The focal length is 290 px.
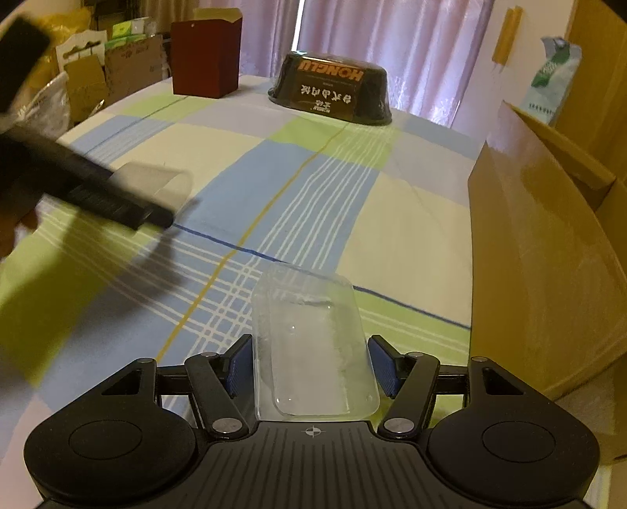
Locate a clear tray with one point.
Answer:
[310,343]

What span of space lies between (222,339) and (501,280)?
0.183 metres

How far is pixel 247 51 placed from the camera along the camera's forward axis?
113.7 centimetres

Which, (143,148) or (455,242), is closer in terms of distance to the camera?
(455,242)

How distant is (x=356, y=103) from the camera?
38.0cm

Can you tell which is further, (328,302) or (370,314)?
(370,314)

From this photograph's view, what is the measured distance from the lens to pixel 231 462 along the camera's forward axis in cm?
4.6

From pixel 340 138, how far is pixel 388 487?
377mm

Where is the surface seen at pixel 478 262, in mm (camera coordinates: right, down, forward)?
(143, -8, 226)

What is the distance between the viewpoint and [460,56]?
0.870 meters

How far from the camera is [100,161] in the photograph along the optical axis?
0.872 feet

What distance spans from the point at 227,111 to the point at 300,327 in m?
0.369

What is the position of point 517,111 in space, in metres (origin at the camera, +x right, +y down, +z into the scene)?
(0.240, -0.188, 0.242)

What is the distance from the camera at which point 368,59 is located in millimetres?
1059

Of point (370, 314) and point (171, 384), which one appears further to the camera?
point (370, 314)

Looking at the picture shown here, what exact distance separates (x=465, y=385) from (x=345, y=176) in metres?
0.250

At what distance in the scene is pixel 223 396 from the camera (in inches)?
2.73

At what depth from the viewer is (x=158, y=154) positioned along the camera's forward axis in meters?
0.282
